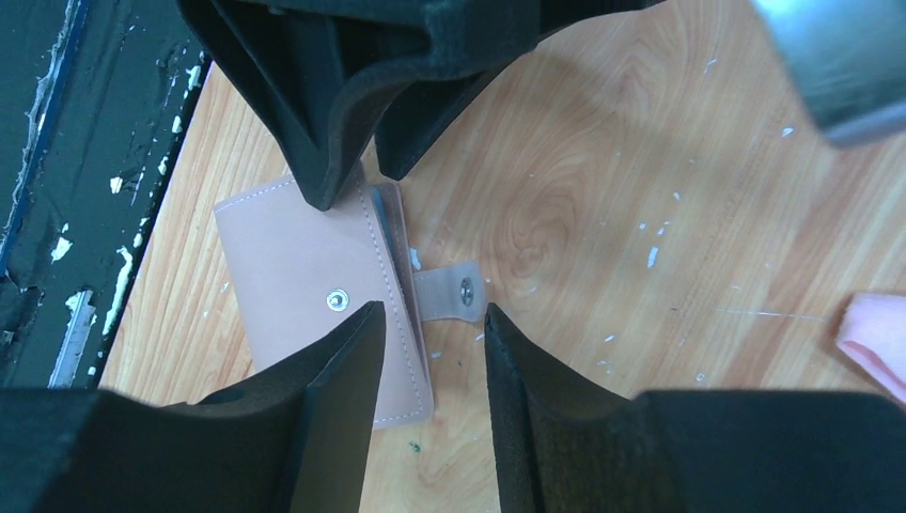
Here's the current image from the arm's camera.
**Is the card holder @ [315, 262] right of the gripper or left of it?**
left

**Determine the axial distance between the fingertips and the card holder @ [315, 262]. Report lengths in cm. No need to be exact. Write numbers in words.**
three centimetres

